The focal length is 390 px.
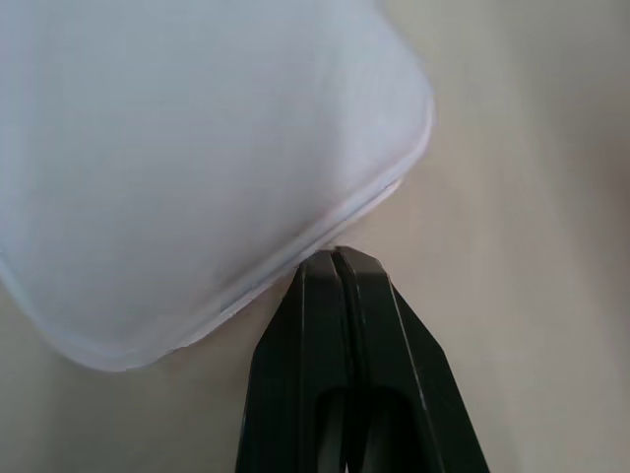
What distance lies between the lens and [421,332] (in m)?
0.066

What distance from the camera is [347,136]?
8.3 centimetres

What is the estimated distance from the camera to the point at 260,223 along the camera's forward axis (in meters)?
0.075

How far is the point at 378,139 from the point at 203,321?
0.172 feet

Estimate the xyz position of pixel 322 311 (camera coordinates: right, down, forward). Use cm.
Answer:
(0.2, 1.3, 6.5)

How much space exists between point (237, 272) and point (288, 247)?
0.011 m

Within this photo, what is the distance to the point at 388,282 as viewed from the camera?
0.071 meters

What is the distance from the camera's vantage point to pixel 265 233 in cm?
7.5

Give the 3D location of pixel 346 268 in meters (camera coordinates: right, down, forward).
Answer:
(0.007, 0.006, 0.074)

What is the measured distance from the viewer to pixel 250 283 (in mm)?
73

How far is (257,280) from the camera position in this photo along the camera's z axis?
0.240 feet

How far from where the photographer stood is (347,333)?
0.063 meters

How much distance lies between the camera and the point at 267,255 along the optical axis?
0.074m

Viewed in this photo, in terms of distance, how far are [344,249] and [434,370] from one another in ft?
0.093

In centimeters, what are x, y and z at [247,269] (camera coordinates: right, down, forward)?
(-1.2, 0.6, 7.3)
